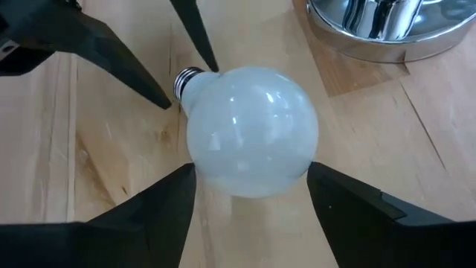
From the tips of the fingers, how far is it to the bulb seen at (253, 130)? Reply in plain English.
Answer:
From the end effector fingertips to the bulb seen at (253, 130) it is 0.9 inches.
